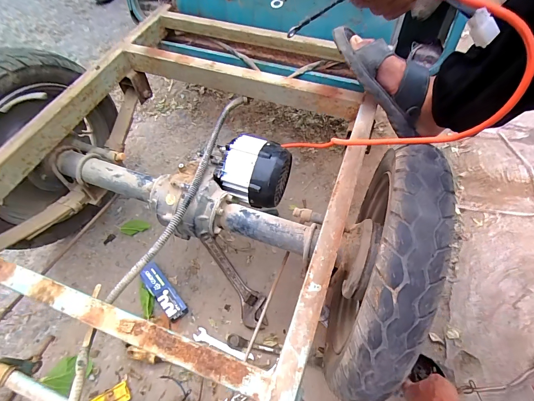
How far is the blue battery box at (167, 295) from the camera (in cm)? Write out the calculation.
Edge pixels: (144, 267), (182, 317)
Actual size across the view: about 14.8 cm
Size in pixels = sqrt((182 - 144)^2 + (317 - 267)^2) = 63 px
Focal length: about 300 px
Distance from the camera = focal length * actual size / size in pixels = 300 * 14.8 / 63 = 70.5 cm
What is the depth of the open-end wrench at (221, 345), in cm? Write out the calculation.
Edge pixels: (193, 333), (254, 358)
Actual size across the view: about 14.4 cm
Size in pixels = sqrt((254 - 193)^2 + (358 - 333)^2) = 66 px
Distance from the camera = focal length * actual size / size in pixels = 300 * 14.4 / 66 = 65.5 cm
